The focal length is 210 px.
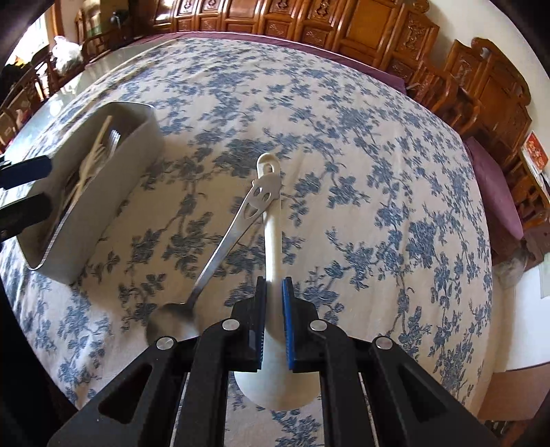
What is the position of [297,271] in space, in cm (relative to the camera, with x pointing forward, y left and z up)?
(17.5, -2.0, -3.3)

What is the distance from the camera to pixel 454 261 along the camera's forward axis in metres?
0.201

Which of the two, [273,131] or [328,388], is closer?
[328,388]

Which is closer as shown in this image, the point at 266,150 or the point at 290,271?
the point at 290,271

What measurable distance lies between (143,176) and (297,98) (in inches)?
9.98

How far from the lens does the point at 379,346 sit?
62mm

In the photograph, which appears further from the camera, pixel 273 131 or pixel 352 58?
pixel 352 58

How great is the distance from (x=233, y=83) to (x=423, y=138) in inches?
14.55

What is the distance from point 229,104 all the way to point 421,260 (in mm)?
324

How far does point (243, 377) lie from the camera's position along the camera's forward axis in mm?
100

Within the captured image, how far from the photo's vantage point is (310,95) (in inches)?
11.79

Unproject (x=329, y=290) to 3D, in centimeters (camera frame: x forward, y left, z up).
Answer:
(17.2, -4.7, -4.9)

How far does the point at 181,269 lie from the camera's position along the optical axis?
16.4cm

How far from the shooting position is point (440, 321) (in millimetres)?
167

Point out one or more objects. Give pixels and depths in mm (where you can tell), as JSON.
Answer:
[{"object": "white plastic spoon", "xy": [273, 224], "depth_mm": 148}, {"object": "metal spoon", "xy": [223, 248]}]

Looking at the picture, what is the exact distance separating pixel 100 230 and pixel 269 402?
20.9 cm

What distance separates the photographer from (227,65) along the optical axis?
1.081 ft

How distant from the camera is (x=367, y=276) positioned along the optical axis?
7.11 inches
